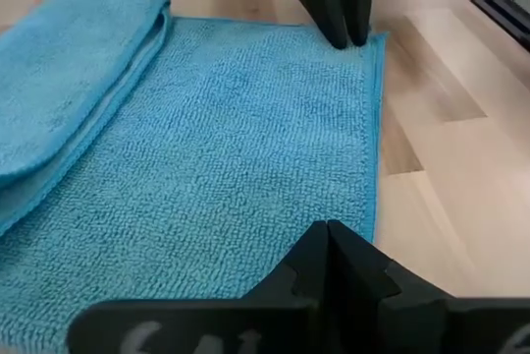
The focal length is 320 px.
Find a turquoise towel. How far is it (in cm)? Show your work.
Position in the image: (230, 156)
Endpoints: (24, 173), (375, 191)
Span in pixels = sqrt((375 - 24)**2 + (191 - 173)**2) = 351 px
Physical span ~ 14.0 cm
Depth = focal length * physical span / span in pixels = 320 * 14.0 / 351 = 12.8 cm
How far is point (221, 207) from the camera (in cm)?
12.0
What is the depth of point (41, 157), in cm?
13.1
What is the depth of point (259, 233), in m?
0.11
